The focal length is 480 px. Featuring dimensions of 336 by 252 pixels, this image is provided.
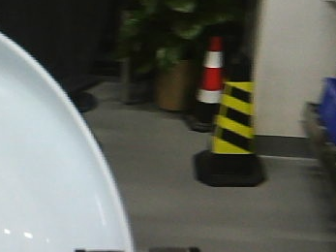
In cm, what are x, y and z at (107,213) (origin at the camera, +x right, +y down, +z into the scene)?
(-1.9, 2.8, 15.0)

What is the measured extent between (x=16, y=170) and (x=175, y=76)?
2.576 m

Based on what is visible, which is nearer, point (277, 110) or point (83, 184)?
point (83, 184)

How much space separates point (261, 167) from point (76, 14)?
114.4 centimetres

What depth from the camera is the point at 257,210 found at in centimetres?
201.6

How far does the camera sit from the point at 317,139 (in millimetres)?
1928

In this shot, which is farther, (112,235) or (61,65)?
(61,65)

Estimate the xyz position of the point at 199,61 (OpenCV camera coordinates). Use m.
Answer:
(0.168, -0.351, 2.664)

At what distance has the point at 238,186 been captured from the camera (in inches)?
85.54

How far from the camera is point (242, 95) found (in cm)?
208.9

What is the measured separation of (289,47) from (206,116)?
609 mm

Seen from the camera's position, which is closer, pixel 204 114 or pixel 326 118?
pixel 326 118

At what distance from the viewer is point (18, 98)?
0.170m

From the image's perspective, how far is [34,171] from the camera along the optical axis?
0.540ft

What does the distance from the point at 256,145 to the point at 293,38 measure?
21.25 inches

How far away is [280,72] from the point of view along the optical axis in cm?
224.9

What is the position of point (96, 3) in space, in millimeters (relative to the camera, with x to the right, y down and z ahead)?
(-232, -397, 1570)

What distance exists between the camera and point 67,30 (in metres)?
1.607

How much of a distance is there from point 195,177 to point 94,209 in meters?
2.099

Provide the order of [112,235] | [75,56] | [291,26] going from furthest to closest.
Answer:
[291,26]
[75,56]
[112,235]

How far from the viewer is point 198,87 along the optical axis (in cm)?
275.7

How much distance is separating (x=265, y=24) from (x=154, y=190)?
891 millimetres

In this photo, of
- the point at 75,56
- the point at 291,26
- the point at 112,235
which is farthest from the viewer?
the point at 291,26
